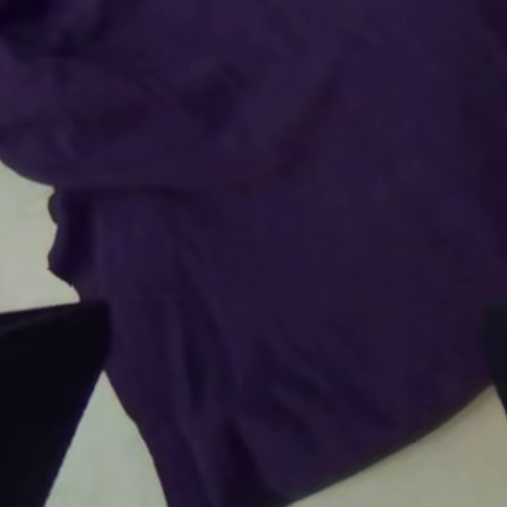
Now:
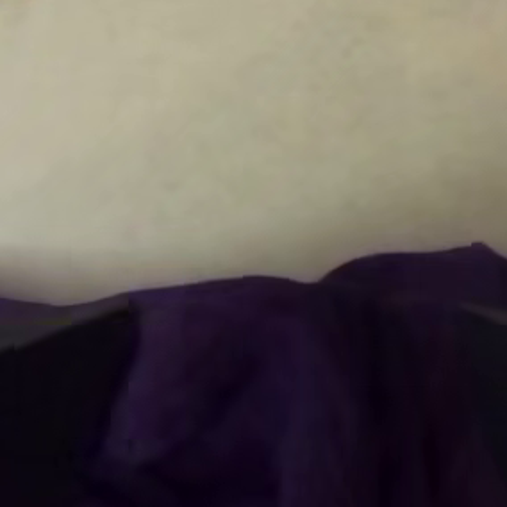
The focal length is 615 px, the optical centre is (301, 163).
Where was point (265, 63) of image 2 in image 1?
out of view
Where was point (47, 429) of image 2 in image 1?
on the gripper
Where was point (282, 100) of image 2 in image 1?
out of view
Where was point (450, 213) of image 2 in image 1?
out of view
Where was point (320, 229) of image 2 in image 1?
out of view
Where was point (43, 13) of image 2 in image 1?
out of view
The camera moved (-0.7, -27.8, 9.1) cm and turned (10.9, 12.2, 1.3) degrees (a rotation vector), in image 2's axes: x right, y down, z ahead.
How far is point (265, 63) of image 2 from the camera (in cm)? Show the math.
Match in image 1: out of view, so can't triangulate
Depth ≈ 24.1 cm
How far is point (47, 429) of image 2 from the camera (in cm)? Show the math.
Match in image 1: it moves with the camera, so can't triangulate
Depth ≈ 7.9 cm
